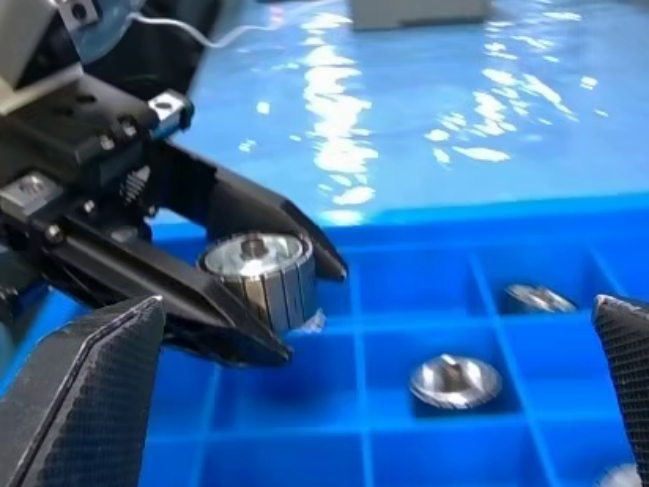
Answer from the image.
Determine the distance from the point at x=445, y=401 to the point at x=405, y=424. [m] 0.027 metres
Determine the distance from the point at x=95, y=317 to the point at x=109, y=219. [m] 0.108 metres
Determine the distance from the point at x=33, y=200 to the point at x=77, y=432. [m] 0.118 metres
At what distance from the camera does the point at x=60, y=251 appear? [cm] 16.8 centimetres
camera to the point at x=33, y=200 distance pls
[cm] 16.8 centimetres
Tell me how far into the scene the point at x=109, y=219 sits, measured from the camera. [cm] 18.9 centimetres
